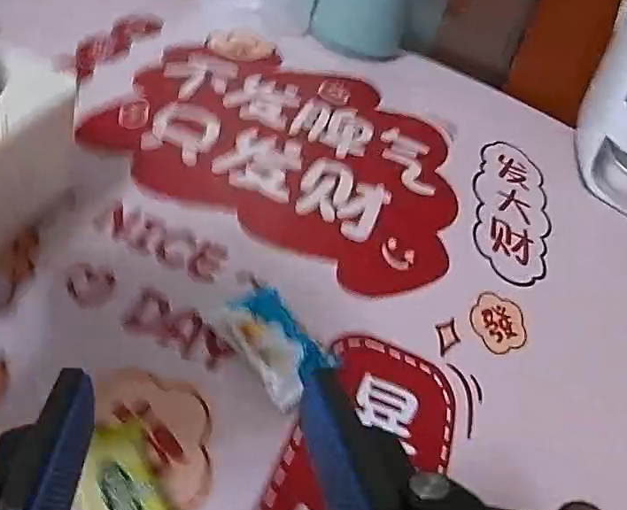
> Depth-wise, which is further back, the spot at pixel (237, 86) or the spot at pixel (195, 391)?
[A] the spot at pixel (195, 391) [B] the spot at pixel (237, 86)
[B]
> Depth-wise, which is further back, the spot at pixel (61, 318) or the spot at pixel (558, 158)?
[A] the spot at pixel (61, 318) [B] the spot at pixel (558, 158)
[B]
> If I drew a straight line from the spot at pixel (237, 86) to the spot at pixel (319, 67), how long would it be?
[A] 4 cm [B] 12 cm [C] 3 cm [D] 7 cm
[B]
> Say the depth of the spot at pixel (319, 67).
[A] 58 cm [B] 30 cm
[A]
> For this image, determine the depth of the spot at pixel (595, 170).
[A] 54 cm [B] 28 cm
[A]
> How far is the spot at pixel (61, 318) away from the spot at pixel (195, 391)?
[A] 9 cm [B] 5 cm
[A]
